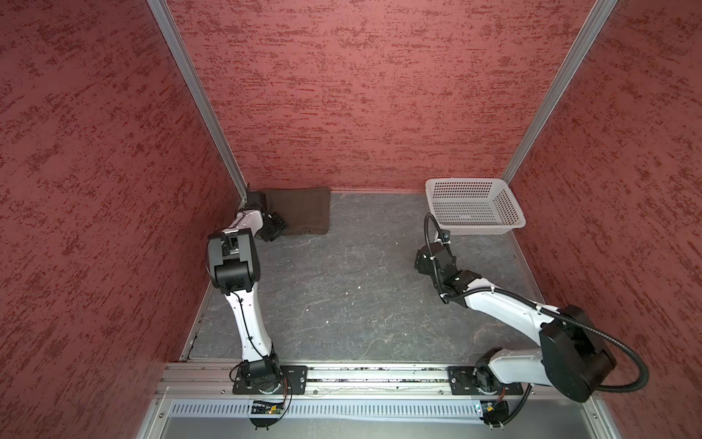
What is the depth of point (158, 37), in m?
0.749
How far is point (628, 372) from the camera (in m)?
0.663
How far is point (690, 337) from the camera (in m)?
0.541
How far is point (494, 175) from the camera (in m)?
1.199
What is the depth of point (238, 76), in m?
0.870
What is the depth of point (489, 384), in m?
0.662
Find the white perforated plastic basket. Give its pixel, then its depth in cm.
(482, 206), 117.9 cm
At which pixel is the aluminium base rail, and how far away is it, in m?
(331, 385), 0.749 m
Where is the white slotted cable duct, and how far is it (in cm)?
(332, 409), 71.5 cm
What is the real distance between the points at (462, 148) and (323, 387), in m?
0.983
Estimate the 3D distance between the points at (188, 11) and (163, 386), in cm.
105.3
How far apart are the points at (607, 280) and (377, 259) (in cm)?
67.7
